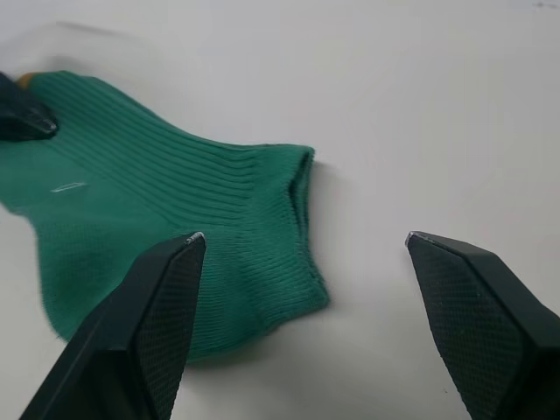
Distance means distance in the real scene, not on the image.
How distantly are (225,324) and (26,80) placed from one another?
18.5 centimetres

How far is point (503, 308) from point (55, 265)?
0.438 feet

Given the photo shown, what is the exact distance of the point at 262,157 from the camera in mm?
136

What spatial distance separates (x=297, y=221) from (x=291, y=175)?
0.018 metres

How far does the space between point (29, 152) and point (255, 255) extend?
0.139 m

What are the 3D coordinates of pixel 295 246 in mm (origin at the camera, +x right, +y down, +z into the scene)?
(5, 13, 114)

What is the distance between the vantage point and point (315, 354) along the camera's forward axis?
0.343ft

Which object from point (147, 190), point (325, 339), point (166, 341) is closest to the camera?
point (166, 341)

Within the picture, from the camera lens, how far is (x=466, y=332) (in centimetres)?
7.1

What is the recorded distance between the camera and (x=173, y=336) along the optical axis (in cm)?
7.3

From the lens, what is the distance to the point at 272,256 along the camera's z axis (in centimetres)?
11.5

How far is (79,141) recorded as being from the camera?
16.8 centimetres

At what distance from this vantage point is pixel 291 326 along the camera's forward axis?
0.110m

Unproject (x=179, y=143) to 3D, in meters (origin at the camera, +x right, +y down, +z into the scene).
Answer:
(-0.044, -0.028, 0.151)

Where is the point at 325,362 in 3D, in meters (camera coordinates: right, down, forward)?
(0.014, 0.046, 0.102)

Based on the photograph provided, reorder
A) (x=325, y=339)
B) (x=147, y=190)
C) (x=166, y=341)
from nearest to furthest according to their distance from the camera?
1. (x=166, y=341)
2. (x=325, y=339)
3. (x=147, y=190)

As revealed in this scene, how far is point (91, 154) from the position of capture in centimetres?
16.3

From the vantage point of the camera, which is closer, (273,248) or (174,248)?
(174,248)

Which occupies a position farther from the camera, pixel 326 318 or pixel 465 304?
pixel 326 318

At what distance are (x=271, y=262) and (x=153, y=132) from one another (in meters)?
0.089

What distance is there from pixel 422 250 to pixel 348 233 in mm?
34

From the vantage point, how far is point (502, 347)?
61mm

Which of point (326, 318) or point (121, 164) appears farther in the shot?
point (121, 164)
